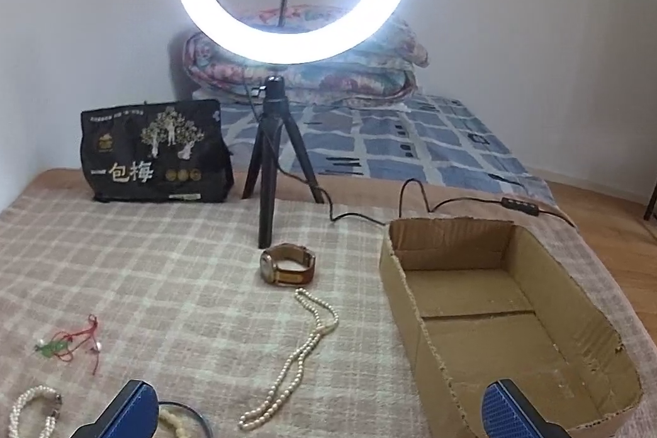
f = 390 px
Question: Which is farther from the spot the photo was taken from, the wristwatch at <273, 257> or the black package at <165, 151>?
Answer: black package

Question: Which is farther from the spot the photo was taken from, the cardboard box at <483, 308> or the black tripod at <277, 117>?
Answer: black tripod

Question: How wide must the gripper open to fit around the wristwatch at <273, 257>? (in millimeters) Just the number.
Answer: 63

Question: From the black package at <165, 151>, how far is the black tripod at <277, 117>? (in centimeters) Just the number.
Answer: 18.4

